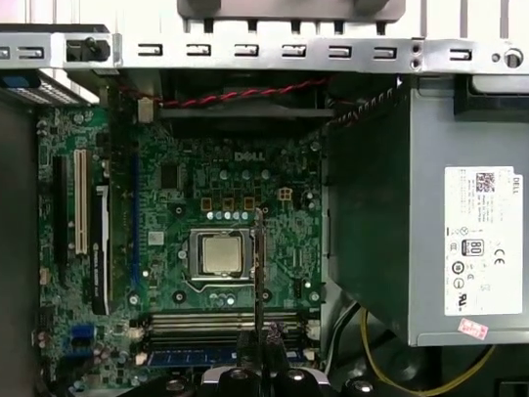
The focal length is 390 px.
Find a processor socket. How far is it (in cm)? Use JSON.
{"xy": [220, 252], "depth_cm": 33.2}
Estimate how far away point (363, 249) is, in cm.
26.7
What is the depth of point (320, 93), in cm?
19.8
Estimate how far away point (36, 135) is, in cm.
33.0
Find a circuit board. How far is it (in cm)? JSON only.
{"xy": [146, 229], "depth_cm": 33.5}
